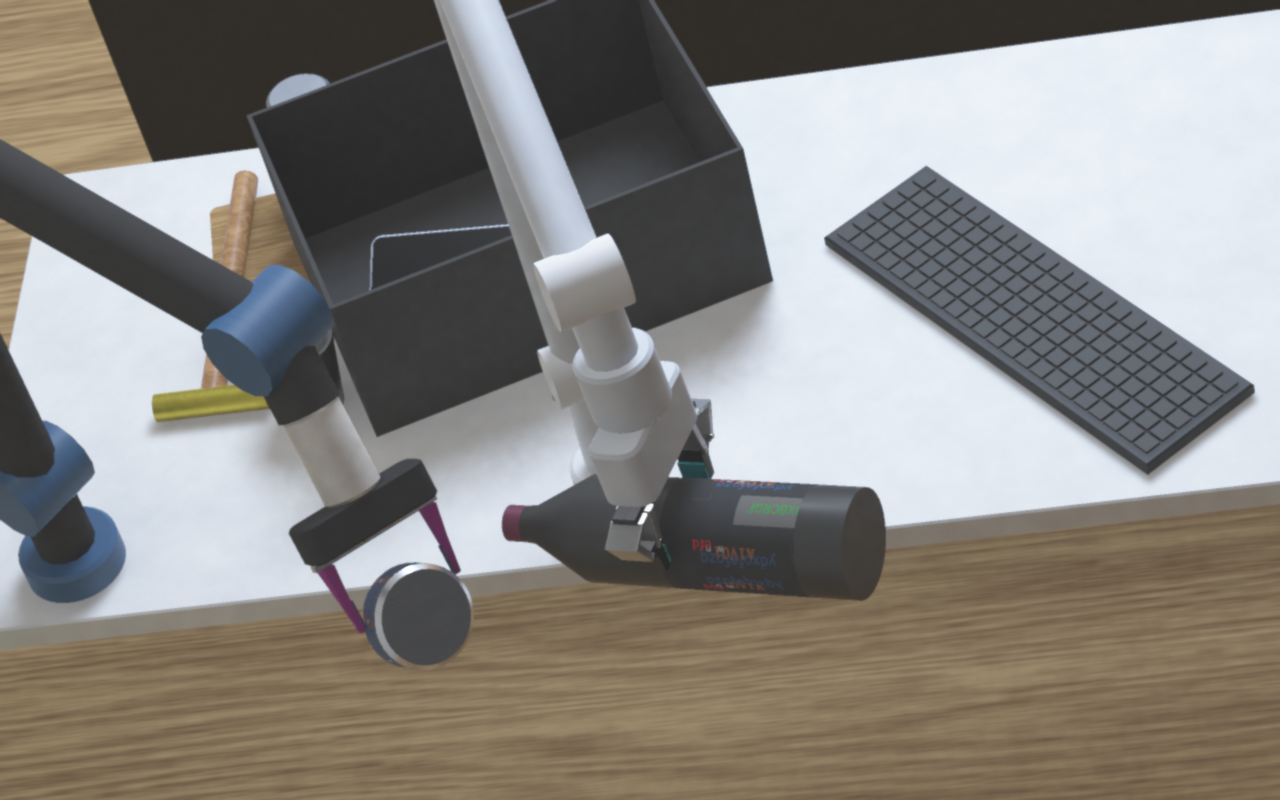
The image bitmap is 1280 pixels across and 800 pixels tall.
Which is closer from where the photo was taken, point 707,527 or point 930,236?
point 707,527

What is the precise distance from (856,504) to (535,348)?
1.998 feet

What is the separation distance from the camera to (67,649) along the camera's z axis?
157.78 inches

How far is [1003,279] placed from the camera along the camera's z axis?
3032 millimetres

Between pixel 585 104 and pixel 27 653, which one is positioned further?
pixel 27 653

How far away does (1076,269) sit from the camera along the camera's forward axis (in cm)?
302.7

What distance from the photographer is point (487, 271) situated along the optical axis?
2982 millimetres

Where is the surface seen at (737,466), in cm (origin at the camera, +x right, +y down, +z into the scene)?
(8.7, 5.9, 295.8)

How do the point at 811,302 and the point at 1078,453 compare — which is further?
the point at 811,302

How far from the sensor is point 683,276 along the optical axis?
10.066 feet

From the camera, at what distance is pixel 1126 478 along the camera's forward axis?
2.86 meters

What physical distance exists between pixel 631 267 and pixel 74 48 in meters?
2.00

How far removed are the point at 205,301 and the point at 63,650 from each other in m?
1.53

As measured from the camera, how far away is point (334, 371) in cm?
306.9

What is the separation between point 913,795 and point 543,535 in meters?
1.09

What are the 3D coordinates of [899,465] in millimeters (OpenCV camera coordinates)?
(229, 58, 2922)

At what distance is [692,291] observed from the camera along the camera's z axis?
3084 mm

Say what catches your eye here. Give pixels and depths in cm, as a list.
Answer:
- bottle (723,537): 255.1 cm
- can (418,615): 262.5 cm
